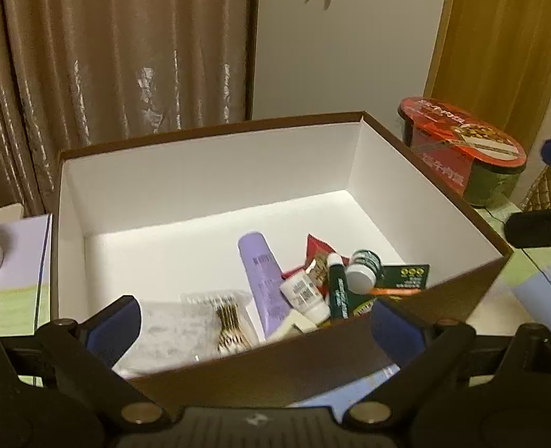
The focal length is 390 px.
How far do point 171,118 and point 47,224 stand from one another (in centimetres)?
99.6

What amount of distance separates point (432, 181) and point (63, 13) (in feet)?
3.748

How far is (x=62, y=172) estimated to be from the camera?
320mm

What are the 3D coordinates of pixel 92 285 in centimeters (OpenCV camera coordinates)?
(-18.0, 6.2, 35.5)

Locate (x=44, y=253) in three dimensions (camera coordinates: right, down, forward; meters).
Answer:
(-0.256, 0.035, 0.380)

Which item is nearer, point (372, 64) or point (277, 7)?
point (372, 64)

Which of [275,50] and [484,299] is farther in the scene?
[275,50]

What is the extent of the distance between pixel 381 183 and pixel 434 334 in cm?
35.8

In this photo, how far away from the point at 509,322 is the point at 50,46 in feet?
4.408

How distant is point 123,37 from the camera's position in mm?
1091

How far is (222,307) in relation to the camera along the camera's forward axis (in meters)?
0.336

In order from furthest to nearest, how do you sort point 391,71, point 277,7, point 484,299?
point 277,7 > point 391,71 > point 484,299

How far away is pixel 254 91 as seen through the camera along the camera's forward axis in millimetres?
1333

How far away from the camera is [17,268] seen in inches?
14.02

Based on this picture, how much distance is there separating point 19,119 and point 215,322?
1.141 meters

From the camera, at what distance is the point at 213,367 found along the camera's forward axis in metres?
0.198

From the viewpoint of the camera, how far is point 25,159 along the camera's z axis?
3.696 ft

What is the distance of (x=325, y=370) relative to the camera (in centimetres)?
26.5

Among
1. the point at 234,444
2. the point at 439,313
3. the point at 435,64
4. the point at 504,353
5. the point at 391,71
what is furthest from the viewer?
the point at 391,71

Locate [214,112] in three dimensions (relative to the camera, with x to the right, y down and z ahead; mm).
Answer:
(-222, -403, 1371)

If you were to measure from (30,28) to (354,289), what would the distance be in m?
1.179

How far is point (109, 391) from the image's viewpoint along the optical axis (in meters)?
0.066

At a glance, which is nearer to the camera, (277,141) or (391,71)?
(277,141)
